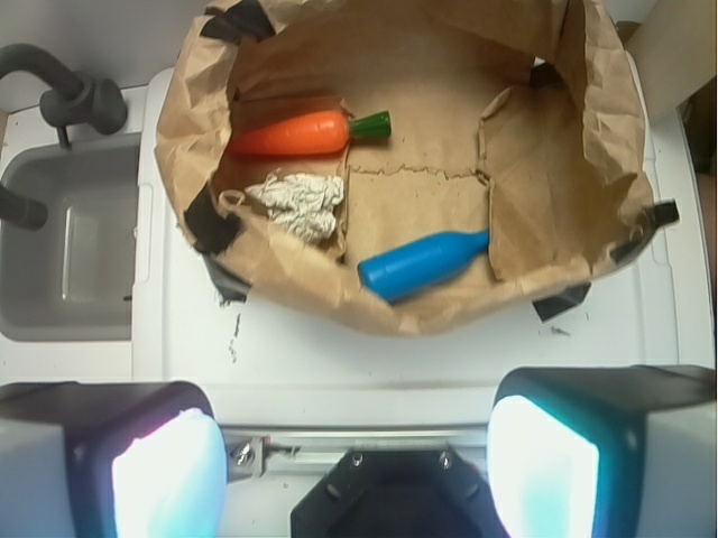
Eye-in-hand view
Which of the surface at (54,276) or the surface at (638,275) is the shorter distance from the camera?

It's the surface at (638,275).

What's the camera's distance to the surface at (532,276)?

Estimated at 145 mm.

Find the real distance, not the image one, between the surface at (532,276) and the surface at (395,159).

Straight line: 171 mm.

camera to the surface at (35,28) distance pls

Estimated at 253 mm.

What distance separates the surface at (180,345) from the camera?

The depth is 289 mm.

For this image, determine the depth of the surface at (395,159).

Its depth is about 287 mm.

Judging from the image, how far is the surface at (35,28) from the surface at (54,276)?

230 mm or so.

